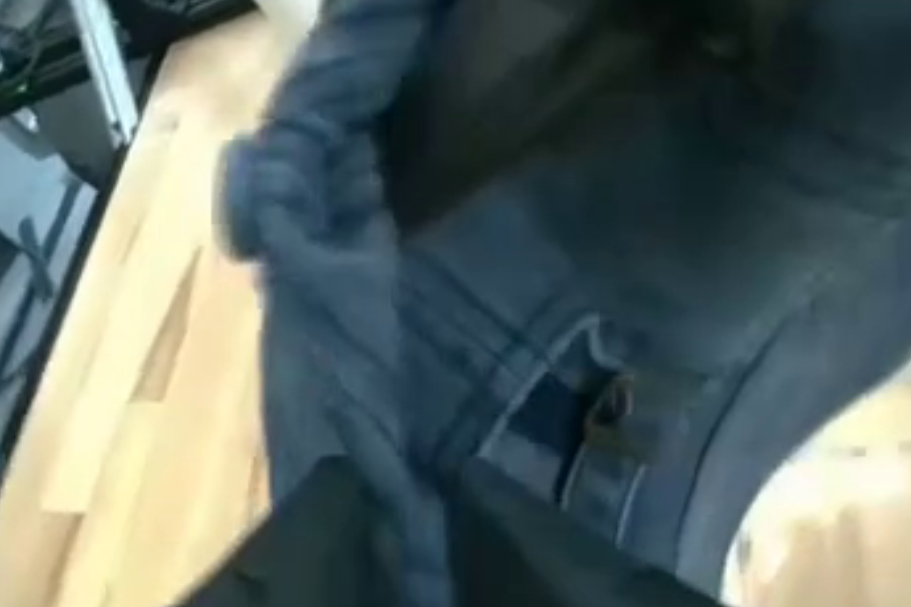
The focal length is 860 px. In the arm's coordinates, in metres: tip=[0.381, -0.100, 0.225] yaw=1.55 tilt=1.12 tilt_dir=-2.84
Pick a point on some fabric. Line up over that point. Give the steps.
Fabric: pixel (695, 275)
Going straight down, the gripper lands at: (413, 488)
Gap right in the picture: about 0.038 m
Gap up in the picture: about 0.039 m
Picture right, in the arm's axes = (cos(yaw), sin(yaw)) = (cos(1.55), sin(1.55)) = (0.021, 1.000)
Picture up, in the arm's axes = (-sin(yaw), cos(yaw)) = (-1.000, 0.021)
Move = gap right * picture right + gap up * picture up = 0.038 * (0.021, 1.000) + 0.039 * (-1.000, 0.021) = (-0.038, 0.039) m
New position = tip + move = (0.381, -0.100) + (-0.038, 0.039) = (0.343, -0.061) m
Distance to move = sqrt((-0.038)^2 + 0.039^2) = 0.054 m
Lined up before moving (within 0.02 m)? 0.054 >= 0.02, so no
